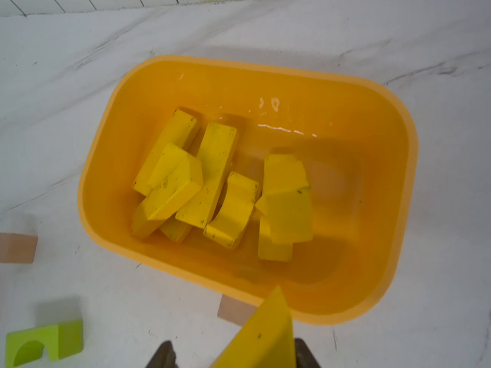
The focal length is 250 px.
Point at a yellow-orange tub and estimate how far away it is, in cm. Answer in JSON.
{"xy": [335, 120], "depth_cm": 22.2}
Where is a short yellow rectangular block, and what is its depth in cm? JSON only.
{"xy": [217, 146], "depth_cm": 23.3}
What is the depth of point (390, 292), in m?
0.21
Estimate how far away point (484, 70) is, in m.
0.23
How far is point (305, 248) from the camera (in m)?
0.23
